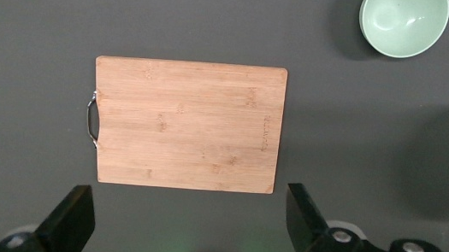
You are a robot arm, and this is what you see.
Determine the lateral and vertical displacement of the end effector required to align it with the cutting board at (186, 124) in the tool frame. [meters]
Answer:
left by 0.038 meters; down by 0.055 meters
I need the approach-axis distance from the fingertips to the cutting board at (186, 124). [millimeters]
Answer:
431 millimeters
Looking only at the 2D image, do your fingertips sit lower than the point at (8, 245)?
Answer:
no
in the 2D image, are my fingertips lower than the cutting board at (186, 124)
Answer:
yes
